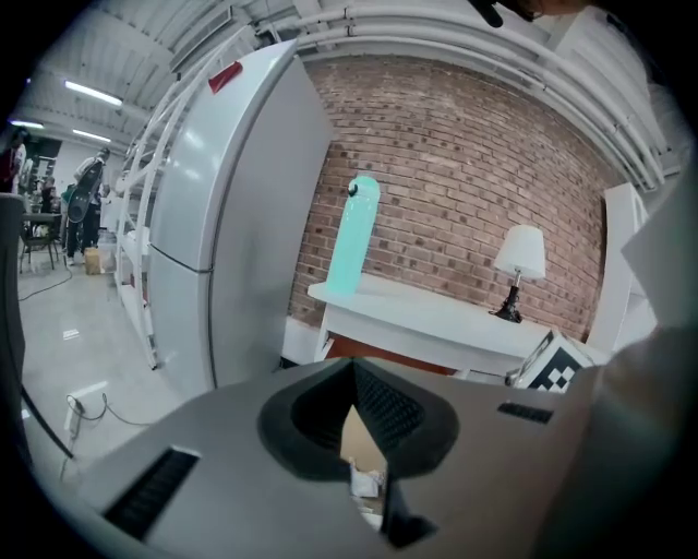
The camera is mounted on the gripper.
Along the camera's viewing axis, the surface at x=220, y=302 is 445 millimeters out.
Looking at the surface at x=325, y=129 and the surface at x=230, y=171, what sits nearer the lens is the surface at x=230, y=171.
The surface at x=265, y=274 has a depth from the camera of 637 millimeters.
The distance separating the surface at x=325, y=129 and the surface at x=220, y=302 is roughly 917 millimeters.
